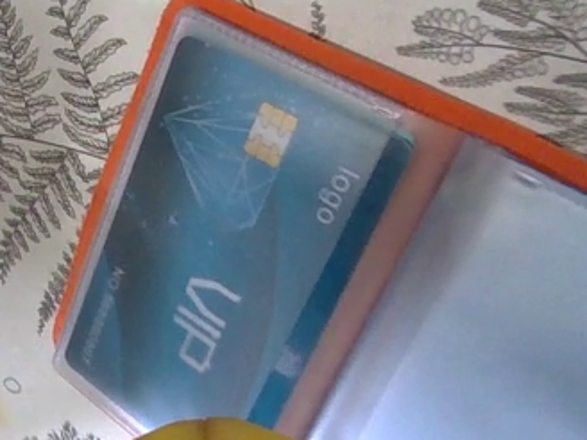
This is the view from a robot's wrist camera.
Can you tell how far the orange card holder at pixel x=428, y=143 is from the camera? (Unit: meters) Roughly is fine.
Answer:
Measured from the camera, the orange card holder at pixel x=428, y=143 is 0.13 meters away.
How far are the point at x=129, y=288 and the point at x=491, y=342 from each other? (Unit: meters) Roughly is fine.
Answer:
The distance separating the point at x=129, y=288 and the point at x=491, y=342 is roughly 0.08 meters.
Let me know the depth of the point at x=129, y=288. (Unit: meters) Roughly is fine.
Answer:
The estimated depth of the point at x=129, y=288 from the camera is 0.16 meters.
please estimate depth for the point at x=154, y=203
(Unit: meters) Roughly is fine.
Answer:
The estimated depth of the point at x=154, y=203 from the camera is 0.15 meters.
